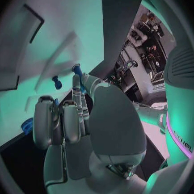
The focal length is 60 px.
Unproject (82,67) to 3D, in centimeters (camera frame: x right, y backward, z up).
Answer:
(-3.8, -15.4, 6.5)

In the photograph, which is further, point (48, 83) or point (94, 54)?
point (94, 54)

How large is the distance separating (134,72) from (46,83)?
2999 mm

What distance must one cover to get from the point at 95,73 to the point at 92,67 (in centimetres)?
8.2

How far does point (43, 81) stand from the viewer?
79mm

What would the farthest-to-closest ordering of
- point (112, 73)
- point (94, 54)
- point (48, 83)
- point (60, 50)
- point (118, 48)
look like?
point (112, 73), point (118, 48), point (94, 54), point (48, 83), point (60, 50)

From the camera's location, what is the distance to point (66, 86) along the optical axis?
0.171 meters

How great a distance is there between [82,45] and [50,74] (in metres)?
0.071

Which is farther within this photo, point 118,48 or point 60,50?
point 118,48

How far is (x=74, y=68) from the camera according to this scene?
121 mm

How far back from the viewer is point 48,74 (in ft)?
0.257

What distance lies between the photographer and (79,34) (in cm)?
7.0

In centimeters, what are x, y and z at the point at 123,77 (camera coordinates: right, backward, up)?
(61.4, -128.2, 36.1)

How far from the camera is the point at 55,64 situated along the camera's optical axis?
0.251ft

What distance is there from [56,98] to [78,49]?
0.148 meters

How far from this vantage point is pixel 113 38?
5.34 inches

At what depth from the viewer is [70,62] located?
0.333 feet
